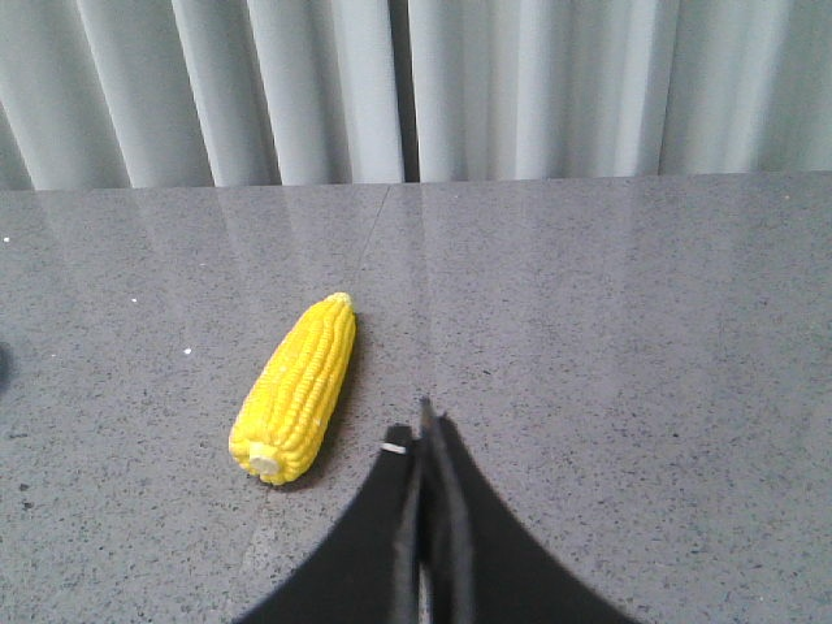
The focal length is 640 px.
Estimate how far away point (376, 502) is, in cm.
8.6
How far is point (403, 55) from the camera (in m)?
0.715
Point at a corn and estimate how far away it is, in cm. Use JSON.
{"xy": [276, 438], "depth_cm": 35.2}
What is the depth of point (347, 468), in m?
0.383
